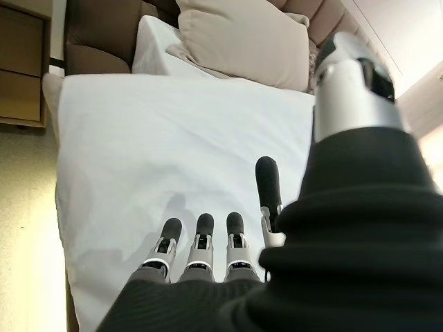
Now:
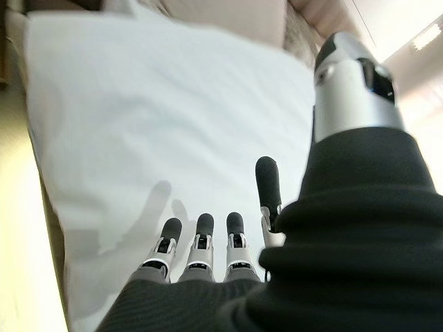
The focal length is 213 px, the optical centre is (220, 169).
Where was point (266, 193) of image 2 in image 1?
on the gripper
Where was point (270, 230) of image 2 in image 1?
on the gripper
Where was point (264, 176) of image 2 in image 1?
on the gripper
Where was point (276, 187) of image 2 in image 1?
on the gripper
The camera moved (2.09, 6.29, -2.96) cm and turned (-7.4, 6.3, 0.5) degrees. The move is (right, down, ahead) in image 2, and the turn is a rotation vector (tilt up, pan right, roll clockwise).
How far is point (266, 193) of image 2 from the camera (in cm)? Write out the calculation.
In image 1: it moves with the camera, so can't triangulate
Estimated depth: about 10.9 cm
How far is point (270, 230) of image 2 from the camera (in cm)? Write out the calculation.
In image 1: it moves with the camera, so can't triangulate
Estimated depth: about 11.0 cm
